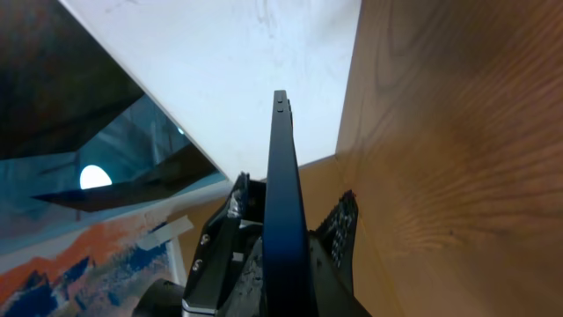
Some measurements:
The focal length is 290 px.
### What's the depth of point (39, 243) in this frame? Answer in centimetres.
Around 96.3 centimetres.

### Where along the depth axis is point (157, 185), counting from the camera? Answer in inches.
Around 37.2 inches.

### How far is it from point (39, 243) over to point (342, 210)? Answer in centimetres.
Around 119.5 centimetres.

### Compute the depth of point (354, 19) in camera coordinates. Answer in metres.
Around 0.443 metres.

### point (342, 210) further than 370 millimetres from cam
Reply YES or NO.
NO.

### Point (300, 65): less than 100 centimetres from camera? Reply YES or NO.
YES.

